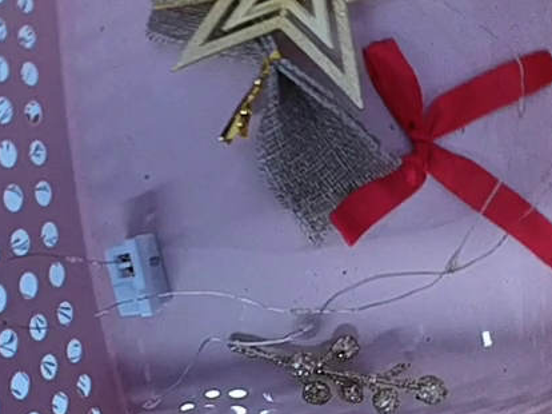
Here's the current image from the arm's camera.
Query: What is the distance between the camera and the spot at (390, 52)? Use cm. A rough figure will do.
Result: 14 centimeters
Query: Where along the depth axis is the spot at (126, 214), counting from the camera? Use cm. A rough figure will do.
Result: 17 centimeters
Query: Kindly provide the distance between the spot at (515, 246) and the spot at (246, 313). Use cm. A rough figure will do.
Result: 10 centimeters
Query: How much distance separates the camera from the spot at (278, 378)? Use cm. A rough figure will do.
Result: 16 centimeters
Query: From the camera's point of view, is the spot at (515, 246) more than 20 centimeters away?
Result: No
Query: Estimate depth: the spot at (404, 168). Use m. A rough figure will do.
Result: 0.14 meters
